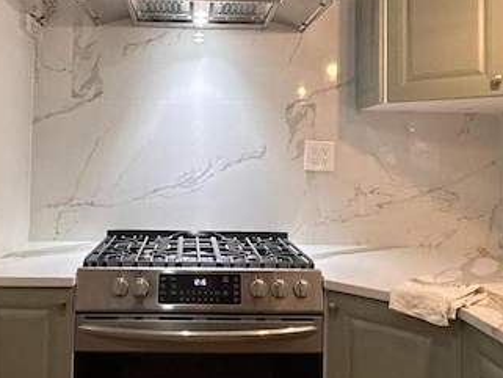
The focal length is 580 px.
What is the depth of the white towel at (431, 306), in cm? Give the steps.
Opposite edges: (390, 291), (479, 301)
True size: about 23.0 cm
Size in the image = sqrt((479 - 390)^2 + (301 - 291)^2) = 90 px
Depth = focal length * true size / size in the image = 580 * 23.0 / 90 = 148.2 cm
